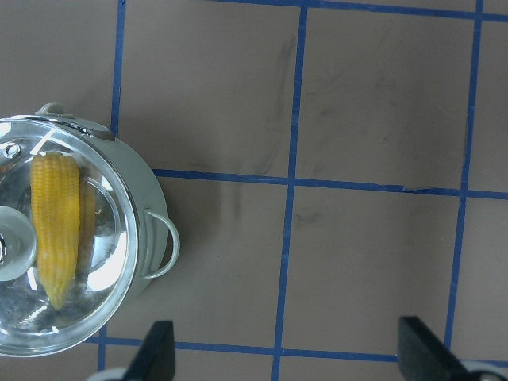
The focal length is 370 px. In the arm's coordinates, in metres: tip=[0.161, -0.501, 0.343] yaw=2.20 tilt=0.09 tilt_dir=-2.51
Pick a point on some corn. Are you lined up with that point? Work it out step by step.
Corn: at (55, 172)
Going straight down, the gripper lands at: (266, 232)
Gap right in the image: about -0.227 m
Gap up in the image: about 0.082 m
Image right, in the arm's axes = (cos(yaw), sin(yaw)) = (cos(2.20), sin(2.20)) = (-0.589, 0.808)
Image up, in the arm's axes = (-sin(yaw), cos(yaw)) = (-0.808, -0.589)
Move = gap right * image right + gap up * image up = -0.227 * (-0.589, 0.808) + 0.082 * (-0.808, -0.589) = (0.067, -0.232) m
New position = tip + move = (0.161, -0.501) + (0.067, -0.232) = (0.228, -0.733) m
Length of the move = sqrt(0.067^2 + (-0.232)^2) = 0.241 m
Lined up (within 0.02 m)? 0.241 >= 0.02, so no
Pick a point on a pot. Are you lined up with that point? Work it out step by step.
Pot: at (117, 252)
Going straight down, the gripper lands at: (266, 232)
Gap right in the image: about -0.163 m
Gap up in the image: about -0.005 m
Image right, in the arm's axes = (cos(yaw), sin(yaw)) = (cos(2.20), sin(2.20)) = (-0.589, 0.808)
Image up, in the arm's axes = (-sin(yaw), cos(yaw)) = (-0.808, -0.589)
Move = gap right * image right + gap up * image up = -0.163 * (-0.589, 0.808) + (-0.005) * (-0.808, -0.589) = (0.100, -0.129) m
New position = tip + move = (0.161, -0.501) + (0.100, -0.129) = (0.261, -0.630) m
Length of the move = sqrt(0.100^2 + (-0.129)^2) = 0.163 m
Lined up (within 0.02 m)? 0.163 >= 0.02, so no
